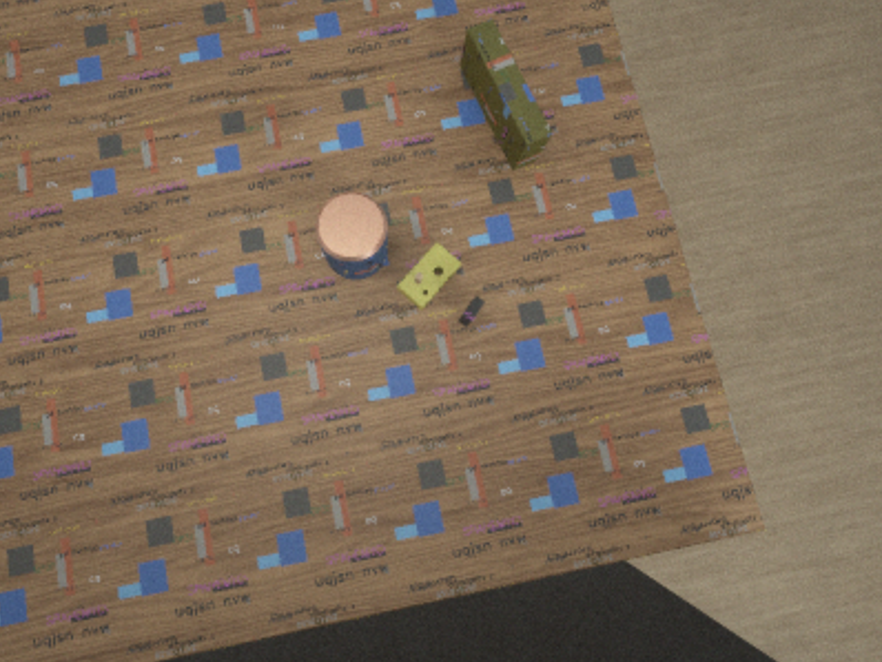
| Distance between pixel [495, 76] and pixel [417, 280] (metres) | 0.241 metres |
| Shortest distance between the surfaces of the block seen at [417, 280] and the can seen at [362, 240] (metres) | 0.030 metres |
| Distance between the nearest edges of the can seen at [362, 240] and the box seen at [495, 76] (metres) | 0.174 metres |
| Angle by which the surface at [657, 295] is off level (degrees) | 0 deg |
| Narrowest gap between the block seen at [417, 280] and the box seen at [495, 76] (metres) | 0.132 metres |
